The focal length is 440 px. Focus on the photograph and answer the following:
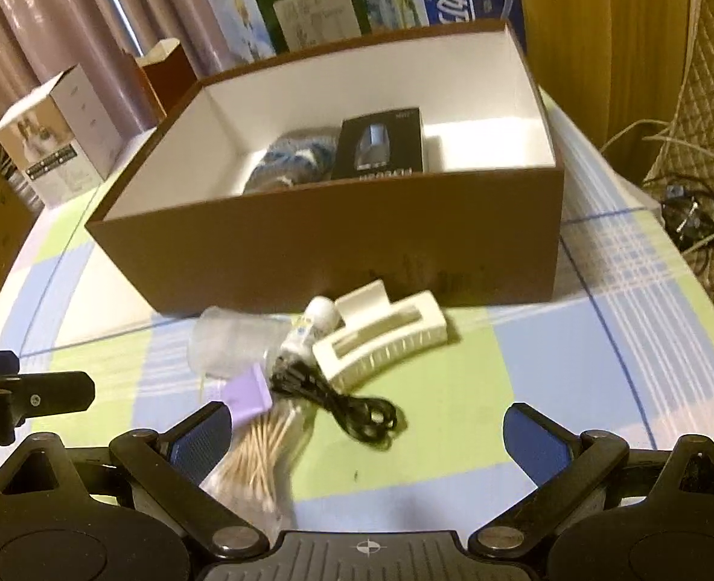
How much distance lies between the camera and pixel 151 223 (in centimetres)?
29.2

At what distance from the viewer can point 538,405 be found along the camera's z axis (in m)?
0.253

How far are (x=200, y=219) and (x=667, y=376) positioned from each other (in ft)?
1.047

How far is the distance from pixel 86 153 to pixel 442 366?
2.025ft

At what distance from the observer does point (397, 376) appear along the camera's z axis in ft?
0.966

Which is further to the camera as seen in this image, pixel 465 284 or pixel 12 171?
pixel 12 171

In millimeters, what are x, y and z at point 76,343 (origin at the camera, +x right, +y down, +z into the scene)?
(-297, 54, 411)

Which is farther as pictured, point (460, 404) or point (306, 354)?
point (306, 354)

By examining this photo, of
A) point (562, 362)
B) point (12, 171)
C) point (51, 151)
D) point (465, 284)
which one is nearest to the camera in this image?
point (562, 362)

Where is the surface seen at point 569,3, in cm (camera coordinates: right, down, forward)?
(35.0, -48.2, 58.3)

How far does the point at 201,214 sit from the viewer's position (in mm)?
277

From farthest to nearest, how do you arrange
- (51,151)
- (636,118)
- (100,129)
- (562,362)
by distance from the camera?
(636,118)
(100,129)
(51,151)
(562,362)

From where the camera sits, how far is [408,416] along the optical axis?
27.4 centimetres

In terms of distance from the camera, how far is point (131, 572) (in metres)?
0.045

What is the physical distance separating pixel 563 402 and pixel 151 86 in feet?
1.971

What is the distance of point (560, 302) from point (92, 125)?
27.93 inches

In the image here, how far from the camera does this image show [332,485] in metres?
0.256

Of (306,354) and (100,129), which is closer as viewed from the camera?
(306,354)

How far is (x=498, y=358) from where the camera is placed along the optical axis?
0.925 feet

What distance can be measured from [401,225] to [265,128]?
31.0 centimetres

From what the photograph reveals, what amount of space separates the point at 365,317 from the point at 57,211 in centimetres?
62.4

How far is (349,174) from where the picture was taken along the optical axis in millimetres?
370

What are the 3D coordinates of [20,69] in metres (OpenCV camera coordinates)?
(-1.203, -0.794, 1.133)
